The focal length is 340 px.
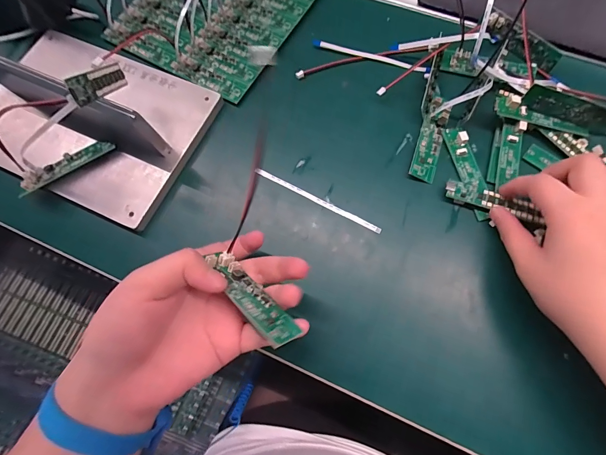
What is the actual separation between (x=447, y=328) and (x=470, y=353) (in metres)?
0.023

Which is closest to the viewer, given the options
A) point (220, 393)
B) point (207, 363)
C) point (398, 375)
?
point (207, 363)

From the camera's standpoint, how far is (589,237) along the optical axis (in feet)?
0.594

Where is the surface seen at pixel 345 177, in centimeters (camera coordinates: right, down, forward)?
(3.7, -4.3, 28.8)

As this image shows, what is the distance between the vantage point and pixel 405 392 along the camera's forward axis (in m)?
0.240

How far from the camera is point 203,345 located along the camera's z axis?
0.705 feet

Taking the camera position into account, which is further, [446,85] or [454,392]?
[446,85]

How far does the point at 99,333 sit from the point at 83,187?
6.26 inches

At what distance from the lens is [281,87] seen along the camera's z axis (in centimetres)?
31.9

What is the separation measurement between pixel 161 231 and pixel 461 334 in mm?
258

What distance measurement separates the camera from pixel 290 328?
0.643 feet

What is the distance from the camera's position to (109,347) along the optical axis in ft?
0.633

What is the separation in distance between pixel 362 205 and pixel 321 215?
34 mm

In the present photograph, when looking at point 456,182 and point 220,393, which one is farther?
point 220,393

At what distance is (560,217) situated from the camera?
0.625ft

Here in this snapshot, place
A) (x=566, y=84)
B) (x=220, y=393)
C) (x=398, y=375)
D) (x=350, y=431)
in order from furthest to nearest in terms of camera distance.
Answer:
(x=220, y=393) > (x=350, y=431) > (x=566, y=84) > (x=398, y=375)

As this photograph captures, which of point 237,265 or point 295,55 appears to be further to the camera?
point 295,55

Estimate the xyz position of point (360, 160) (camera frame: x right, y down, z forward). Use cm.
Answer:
(5.1, -5.9, 29.2)

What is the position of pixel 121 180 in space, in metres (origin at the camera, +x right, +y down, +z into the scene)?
(-0.150, -0.040, 0.301)

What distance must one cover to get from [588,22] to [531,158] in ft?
0.507

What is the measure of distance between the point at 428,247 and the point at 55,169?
31.2cm

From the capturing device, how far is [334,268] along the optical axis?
0.264 metres

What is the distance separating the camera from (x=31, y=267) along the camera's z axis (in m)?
0.679
